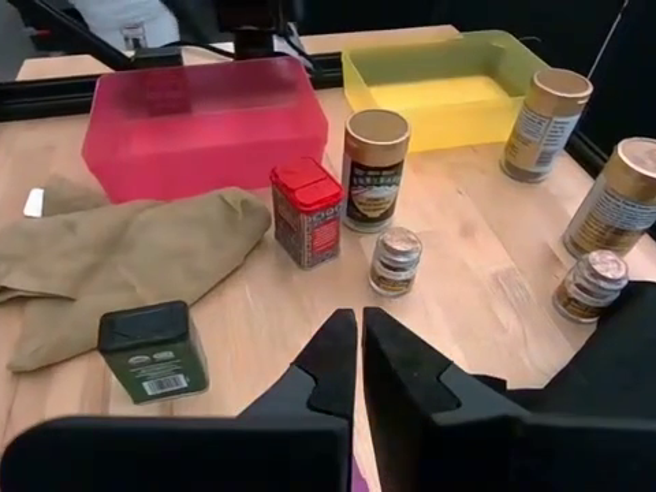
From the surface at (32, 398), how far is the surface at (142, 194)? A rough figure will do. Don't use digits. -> Twenty-two centimetres
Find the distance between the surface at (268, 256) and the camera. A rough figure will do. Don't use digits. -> Forty-three centimetres
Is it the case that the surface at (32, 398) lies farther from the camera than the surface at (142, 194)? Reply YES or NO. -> NO
